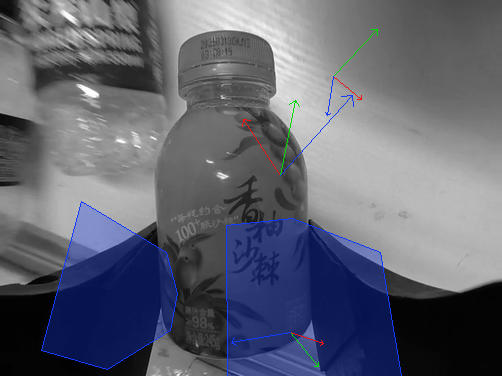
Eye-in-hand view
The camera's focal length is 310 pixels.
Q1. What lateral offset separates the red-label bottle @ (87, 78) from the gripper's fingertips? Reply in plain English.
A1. The arm's lateral step to align the jaws with the red-label bottle @ (87, 78) is 6.6 centimeters left.

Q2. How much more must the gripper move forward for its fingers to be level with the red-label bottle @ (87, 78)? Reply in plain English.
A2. Moving straight along its axis, the tool tip reaches the level of the red-label bottle @ (87, 78) after 4.2 centimeters.

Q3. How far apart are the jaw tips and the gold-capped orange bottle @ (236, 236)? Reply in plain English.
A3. From the fingertips, the distance to the gold-capped orange bottle @ (236, 236) comes to 5.1 centimeters.

